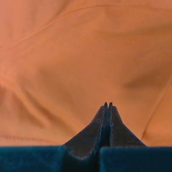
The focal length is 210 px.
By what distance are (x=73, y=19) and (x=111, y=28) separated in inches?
1.10

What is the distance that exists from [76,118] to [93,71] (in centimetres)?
5.1

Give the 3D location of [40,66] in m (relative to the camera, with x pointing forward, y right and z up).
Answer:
(0.176, -0.037, 0.016)

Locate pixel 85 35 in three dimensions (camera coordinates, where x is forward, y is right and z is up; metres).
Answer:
(0.150, 0.000, 0.037)

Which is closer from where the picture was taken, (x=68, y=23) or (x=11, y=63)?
(x=68, y=23)

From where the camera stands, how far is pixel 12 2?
15.5 centimetres

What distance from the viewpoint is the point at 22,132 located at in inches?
8.16

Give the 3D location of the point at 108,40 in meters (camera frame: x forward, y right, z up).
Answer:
(0.146, 0.016, 0.033)

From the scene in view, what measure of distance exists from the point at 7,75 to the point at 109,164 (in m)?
0.172

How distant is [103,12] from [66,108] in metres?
0.091

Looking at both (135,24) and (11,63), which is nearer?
(135,24)

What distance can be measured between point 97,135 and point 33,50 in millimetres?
102

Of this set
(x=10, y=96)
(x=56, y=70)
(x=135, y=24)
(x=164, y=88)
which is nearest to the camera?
(x=135, y=24)

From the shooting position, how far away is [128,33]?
0.450 feet

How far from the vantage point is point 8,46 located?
6.97 inches

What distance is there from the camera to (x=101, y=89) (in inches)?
6.72

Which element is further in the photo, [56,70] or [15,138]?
[15,138]

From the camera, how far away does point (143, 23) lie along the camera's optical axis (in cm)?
12.8

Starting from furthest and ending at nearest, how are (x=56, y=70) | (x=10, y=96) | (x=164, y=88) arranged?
(x=10, y=96), (x=56, y=70), (x=164, y=88)

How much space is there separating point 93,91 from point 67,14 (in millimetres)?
64

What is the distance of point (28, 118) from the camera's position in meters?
0.202

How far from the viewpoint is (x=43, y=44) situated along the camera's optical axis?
0.164m

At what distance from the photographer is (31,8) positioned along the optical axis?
0.151 meters
